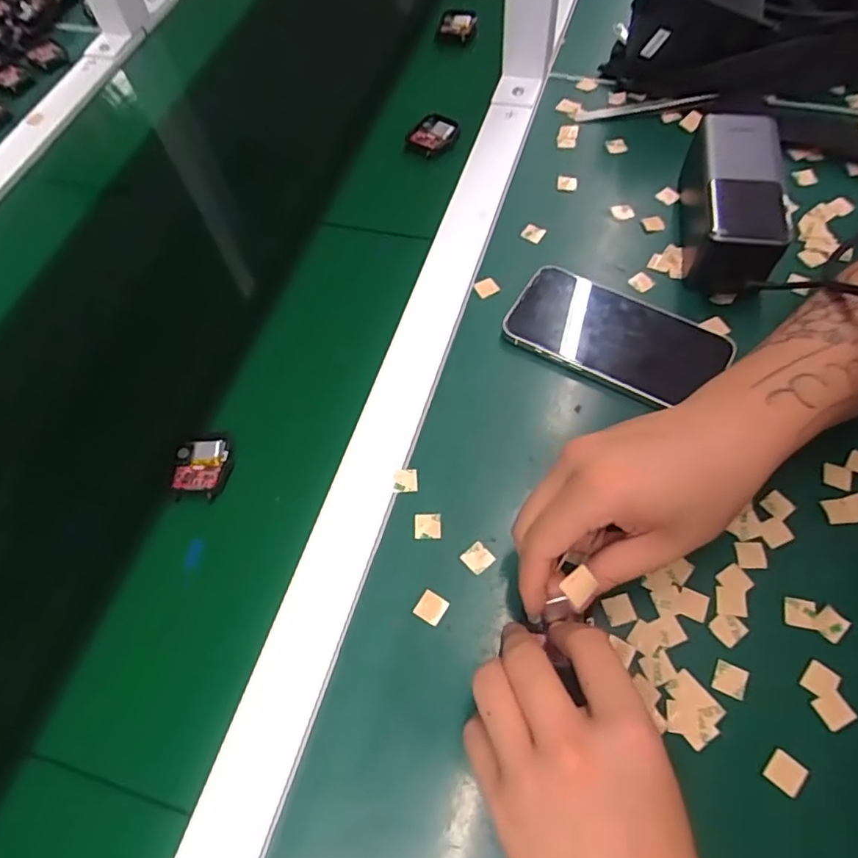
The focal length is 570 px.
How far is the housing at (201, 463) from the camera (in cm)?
37.1
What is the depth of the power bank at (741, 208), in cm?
40.3
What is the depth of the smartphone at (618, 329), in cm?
39.3
